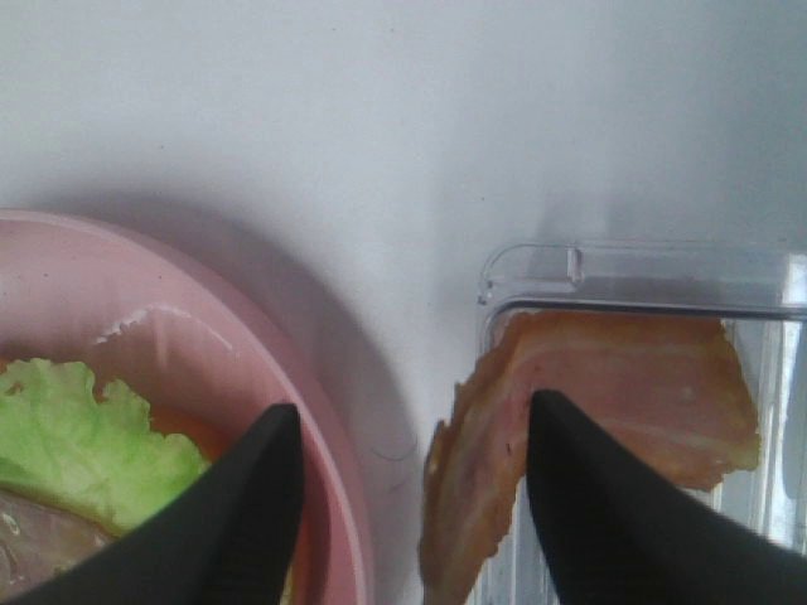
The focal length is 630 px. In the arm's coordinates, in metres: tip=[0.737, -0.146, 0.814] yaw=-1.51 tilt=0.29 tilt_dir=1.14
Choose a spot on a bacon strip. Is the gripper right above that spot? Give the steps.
Bacon strip: at (657, 378)
Going straight down, the gripper lands at: (460, 332)
Offset right in the image ≈ 0.055 m
Offset up in the image ≈ -0.004 m
Image right, in the arm's axes = (cos(yaw), sin(yaw)) = (cos(-1.51), sin(-1.51)) = (0.061, -0.998)
Image up, in the arm's axes = (-sin(yaw), cos(yaw)) = (0.998, 0.061)
Move = offset right * image right + offset up * image up = 0.055 * (0.061, -0.998) + (-0.004) * (0.998, 0.061) = (-0.001, -0.055) m
Goal = tip + move = (0.737, -0.146) + (-0.001, -0.055) = (0.736, -0.201) m
Distance to move = sqrt((-0.001)^2 + (-0.055)^2) = 0.055 m
Lined up (within 0.02 m)? 0.055 >= 0.02, so no
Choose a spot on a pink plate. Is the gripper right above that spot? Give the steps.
Pink plate: at (98, 295)
Going straight down, the gripper lands at: (460, 332)
Offset right in the image ≈ -0.117 m
Offset up in the image ≈ 0.005 m
Image right, in the arm's axes = (cos(yaw), sin(yaw)) = (cos(-1.51), sin(-1.51)) = (0.061, -0.998)
Image up, in the arm's axes = (-sin(yaw), cos(yaw)) = (0.998, 0.061)
Move = offset right * image right + offset up * image up = -0.117 * (0.061, -0.998) + 0.005 * (0.998, 0.061) = (-0.002, 0.117) m
Goal = tip + move = (0.737, -0.146) + (-0.002, 0.117) = (0.735, -0.029) m
Distance to move = sqrt((-0.002)^2 + 0.117^2) = 0.117 m
Lined up (within 0.02 m)? 0.117 >= 0.02, so no
